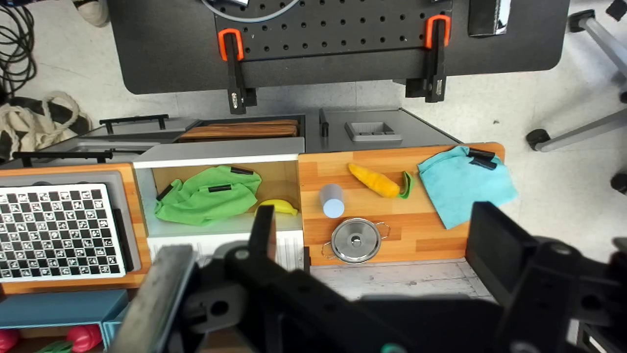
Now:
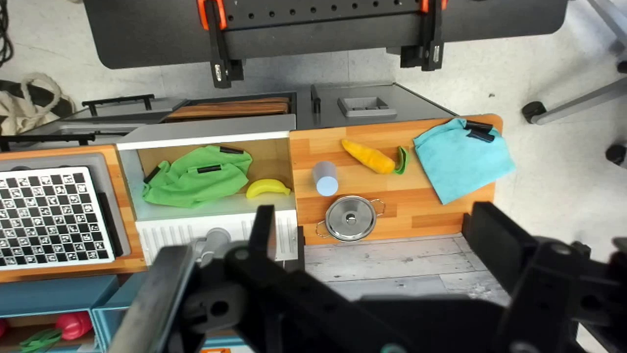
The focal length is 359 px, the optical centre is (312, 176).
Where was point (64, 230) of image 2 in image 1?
[79, 244]
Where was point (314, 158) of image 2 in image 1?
[321, 180]
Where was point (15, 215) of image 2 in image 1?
[34, 229]
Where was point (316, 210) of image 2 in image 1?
[322, 231]
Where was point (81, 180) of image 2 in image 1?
[98, 196]
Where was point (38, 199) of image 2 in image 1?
[56, 213]
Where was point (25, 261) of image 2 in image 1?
[40, 273]
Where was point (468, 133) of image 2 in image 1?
[471, 160]
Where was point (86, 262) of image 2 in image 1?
[98, 276]
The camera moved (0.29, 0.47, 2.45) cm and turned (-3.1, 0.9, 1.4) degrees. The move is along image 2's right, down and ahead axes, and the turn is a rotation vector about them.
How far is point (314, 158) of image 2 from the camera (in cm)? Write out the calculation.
Same point in image 1: (321, 180)
Lens distortion: small
With the camera's turn undone = (321, 180) rotated by (3.1, -0.9, -1.4) degrees = (315, 160)
Shift in y = 160 - 158 = 2 px, too small to triangulate
Estimated depth: about 69.2 cm
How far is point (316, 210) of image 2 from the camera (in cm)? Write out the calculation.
Same point in image 1: (322, 231)
Lens distortion: small
With the camera's turn undone = (322, 231) rotated by (3.1, -0.9, -1.4) degrees = (317, 211)
Shift in x = 317 - 316 = 1 px, too small to triangulate
Estimated depth: about 73.0 cm
